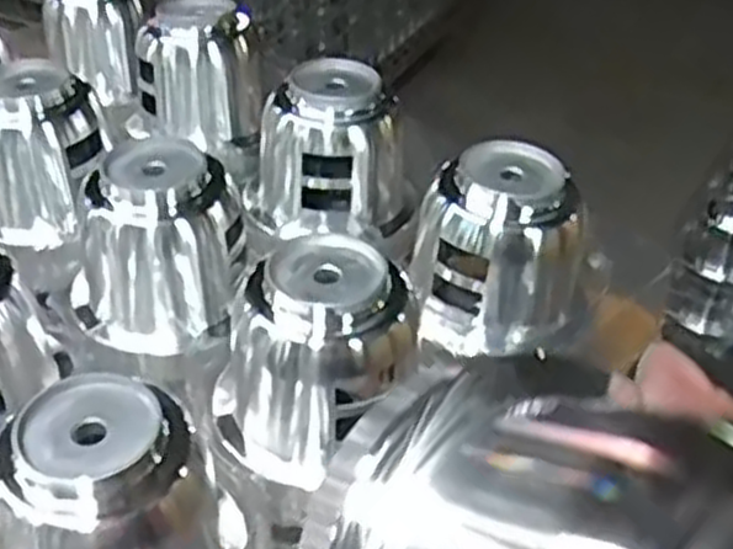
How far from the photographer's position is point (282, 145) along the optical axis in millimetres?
477

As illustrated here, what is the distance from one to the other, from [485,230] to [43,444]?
0.201 m

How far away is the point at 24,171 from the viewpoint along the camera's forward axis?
481mm

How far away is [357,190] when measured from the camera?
48.4 centimetres

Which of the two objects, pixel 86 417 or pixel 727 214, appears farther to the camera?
pixel 727 214

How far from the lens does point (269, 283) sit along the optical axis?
0.348 meters

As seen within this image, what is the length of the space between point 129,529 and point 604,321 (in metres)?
0.288

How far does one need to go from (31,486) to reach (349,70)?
0.911 feet

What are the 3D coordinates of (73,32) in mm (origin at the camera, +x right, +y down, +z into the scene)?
(-184, -152, 600)

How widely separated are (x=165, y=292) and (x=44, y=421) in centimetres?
13.4

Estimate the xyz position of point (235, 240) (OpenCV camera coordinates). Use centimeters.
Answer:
(-6.0, -1.6, 44.4)

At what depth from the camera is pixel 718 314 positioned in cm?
118.0

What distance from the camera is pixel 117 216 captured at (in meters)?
0.402

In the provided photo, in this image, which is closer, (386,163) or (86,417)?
(86,417)

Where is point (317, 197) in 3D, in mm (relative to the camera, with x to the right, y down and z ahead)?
(-25, -38, 480)

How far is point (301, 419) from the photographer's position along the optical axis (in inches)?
14.55

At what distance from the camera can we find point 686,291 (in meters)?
1.183

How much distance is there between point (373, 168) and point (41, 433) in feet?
0.788

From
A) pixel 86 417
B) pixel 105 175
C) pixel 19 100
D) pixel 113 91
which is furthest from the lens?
pixel 113 91

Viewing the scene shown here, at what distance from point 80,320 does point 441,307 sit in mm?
163

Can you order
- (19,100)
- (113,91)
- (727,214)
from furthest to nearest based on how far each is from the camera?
(727,214) > (113,91) > (19,100)

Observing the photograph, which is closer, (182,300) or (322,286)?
(322,286)

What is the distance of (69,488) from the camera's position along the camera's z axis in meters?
0.286
